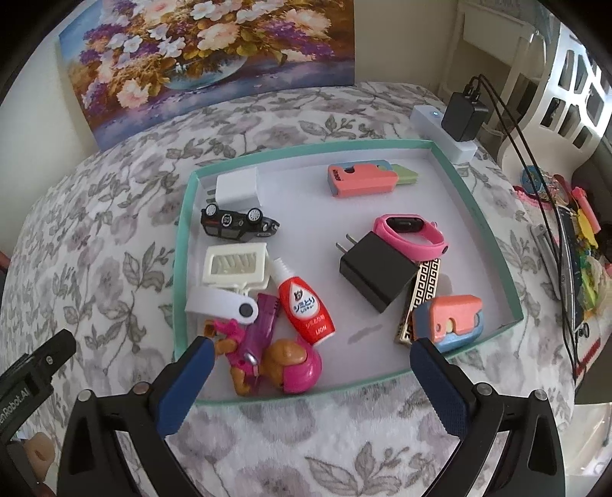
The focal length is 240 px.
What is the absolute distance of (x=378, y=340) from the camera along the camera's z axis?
0.572 ft

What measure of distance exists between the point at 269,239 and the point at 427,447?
0.235m

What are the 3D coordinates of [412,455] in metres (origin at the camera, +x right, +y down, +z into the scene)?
(0.083, 0.152, 0.133)

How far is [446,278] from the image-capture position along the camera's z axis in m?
0.192

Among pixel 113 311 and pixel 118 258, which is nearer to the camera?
pixel 113 311

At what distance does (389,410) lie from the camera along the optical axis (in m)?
0.153

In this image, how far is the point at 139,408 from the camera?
5.2 cm

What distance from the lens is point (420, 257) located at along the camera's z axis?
6.94 inches

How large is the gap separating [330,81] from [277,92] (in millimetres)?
104

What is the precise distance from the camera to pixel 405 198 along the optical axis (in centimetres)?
22.9

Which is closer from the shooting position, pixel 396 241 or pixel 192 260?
pixel 396 241

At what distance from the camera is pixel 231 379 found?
0.542 feet

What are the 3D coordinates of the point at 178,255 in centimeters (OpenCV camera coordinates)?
(-11.5, -1.2, 18.2)

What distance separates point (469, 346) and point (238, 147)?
0.341 m

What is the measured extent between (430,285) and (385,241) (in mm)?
52

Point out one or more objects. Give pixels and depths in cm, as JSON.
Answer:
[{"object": "teal-rimmed white cardboard tray", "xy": [474, 208], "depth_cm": 19.8}]

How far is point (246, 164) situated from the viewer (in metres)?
0.232

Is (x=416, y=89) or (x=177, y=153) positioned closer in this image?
(x=177, y=153)
